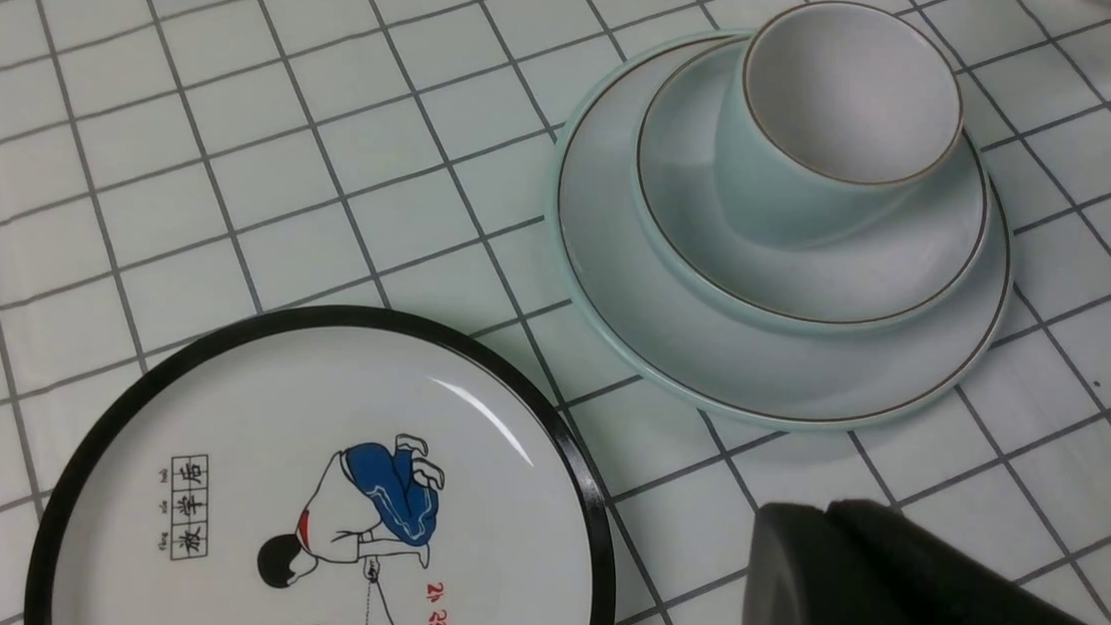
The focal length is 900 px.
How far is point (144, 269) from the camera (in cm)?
36.2
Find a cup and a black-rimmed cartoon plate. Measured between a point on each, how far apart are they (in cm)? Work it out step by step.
Cup: at (842, 111), depth ≈ 32.7 cm
Black-rimmed cartoon plate: at (325, 529), depth ≈ 31.6 cm
Gap across the image ≈ 23.7 cm
Depth gap = 32.7 - 31.6 = 1.1 cm
Distance = √(gap across the image² + depth gap²) = √(23.7² + 1.1²) = 23.7 cm
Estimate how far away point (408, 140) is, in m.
0.390
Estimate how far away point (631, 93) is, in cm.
38.0
